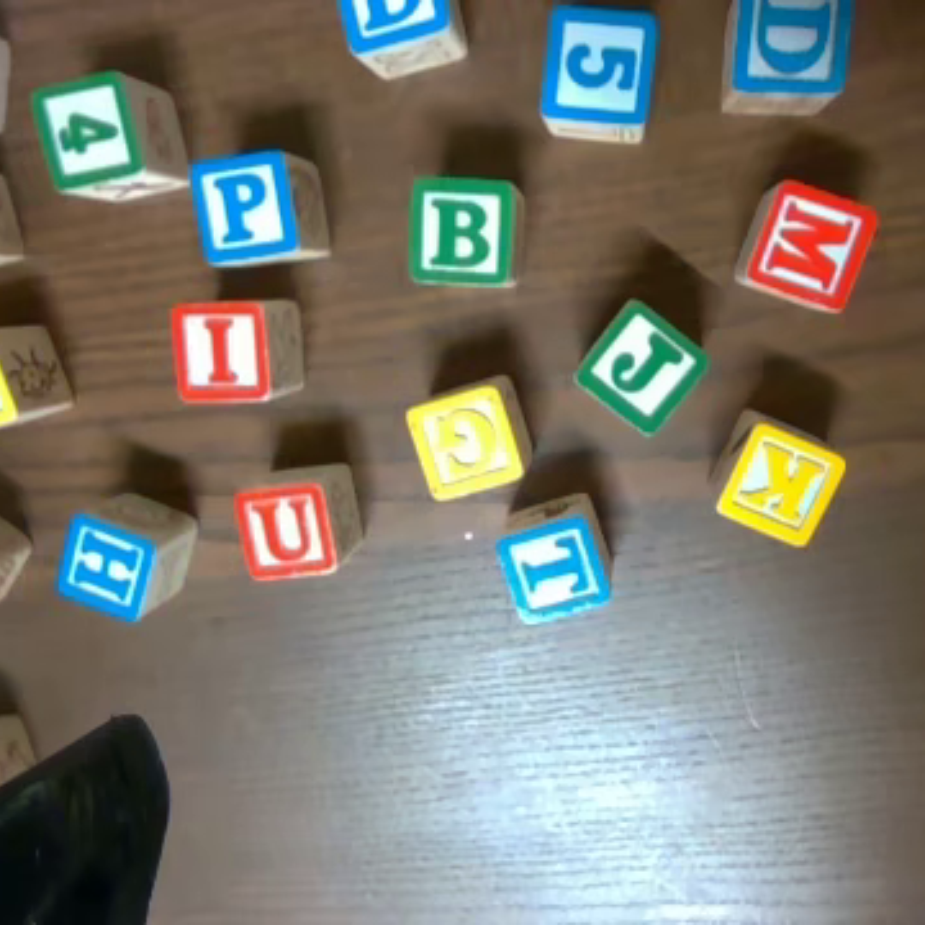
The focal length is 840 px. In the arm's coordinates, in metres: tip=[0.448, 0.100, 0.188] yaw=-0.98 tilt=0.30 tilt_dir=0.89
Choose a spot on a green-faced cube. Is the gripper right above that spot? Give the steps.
Green-faced cube: at (641, 373)
Where the gripper would land: (602, 478)
Error right in the picture ≈ 0.012 m
Error up in the picture ≈ 0.038 m
Picture right, in the arm's axes = (cos(yaw), sin(yaw)) = (cos(-0.98), sin(-0.98)) = (0.557, -0.830)
Picture up, in the arm's axes = (-sin(yaw), cos(yaw)) = (0.830, 0.557)
Move = error right × picture right + error up × picture up = 0.012 × (0.557, -0.830) + 0.038 × (0.830, 0.557) = (0.038, 0.011) m
Target = tip + move = (0.448, 0.100) + (0.038, 0.011) = (0.486, 0.111) m
Length of the move = √(0.038² + 0.011²) = 0.040 m
Lined up (within 0.02 m)? 0.040 ≥ 0.02, so no
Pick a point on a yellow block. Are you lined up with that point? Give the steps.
Yellow block: at (790, 471)
Where the gripper would land: (602, 478)
Error right in the picture ≈ 0.057 m
Error up in the picture ≈ 0.008 m
Picture right, in the arm's axes = (cos(yaw), sin(yaw)) = (cos(-0.98), sin(-0.98)) = (0.557, -0.830)
Picture up, in the arm's axes = (-sin(yaw), cos(yaw)) = (0.830, 0.557)
Move = error right × picture right + error up × picture up = 0.057 × (0.557, -0.830) + 0.008 × (0.830, 0.557) = (0.038, -0.043) m
Target = tip + move = (0.448, 0.100) + (0.038, -0.043) = (0.486, 0.057) m
Length of the move = √(0.038² + (-0.043)²) = 0.057 m
Lined up (within 0.02 m)? 0.057 ≥ 0.02, so no
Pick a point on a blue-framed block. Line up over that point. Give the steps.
Blue-framed block: at (561, 73)
Where the gripper would land: (602, 478)
Error right in the picture ≈ -0.012 m
Error up in the picture ≈ 0.122 m
Picture right, in the arm's axes = (cos(yaw), sin(yaw)) = (cos(-0.98), sin(-0.98)) = (0.557, -0.830)
Picture up, in the arm's axes = (-sin(yaw), cos(yaw)) = (0.830, 0.557)
Move = error right × picture right + error up × picture up = -0.012 × (0.557, -0.830) + 0.122 × (0.830, 0.557) = (0.095, 0.078) m
Target = tip + move = (0.448, 0.100) + (0.095, 0.078) = (0.543, 0.178) m
Length of the move = √(0.095² + 0.078²) = 0.123 m
Already lined up (within 0.02 m)? 0.123 ≥ 0.02, so no
